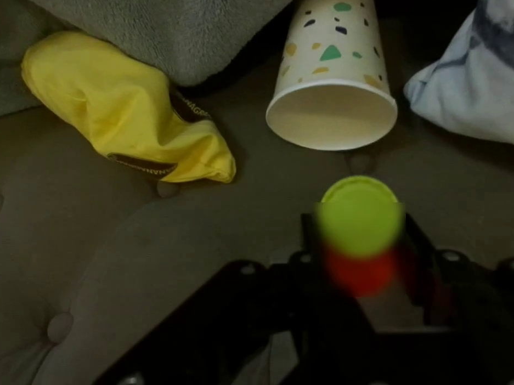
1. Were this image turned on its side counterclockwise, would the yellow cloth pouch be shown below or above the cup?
below
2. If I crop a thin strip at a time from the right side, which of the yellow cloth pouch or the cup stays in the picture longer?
the yellow cloth pouch
